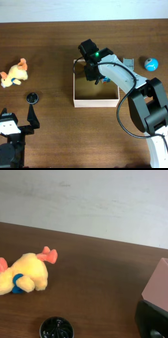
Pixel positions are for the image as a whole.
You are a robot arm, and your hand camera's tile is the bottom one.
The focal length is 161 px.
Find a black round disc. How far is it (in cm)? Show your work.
Pixel: (56, 330)
Endpoints: (40, 328), (72, 328)
Size in the image = 72 - 40 = 32 px
True size ~ 5.0 cm
Distance from the camera = focal length * true size / size in the image = 161 * 5.0 / 32 = 25.2 cm
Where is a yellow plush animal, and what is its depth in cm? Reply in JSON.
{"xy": [21, 276], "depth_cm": 30.3}
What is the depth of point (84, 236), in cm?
61.3
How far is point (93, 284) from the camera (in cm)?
37.9
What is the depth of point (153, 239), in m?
0.606
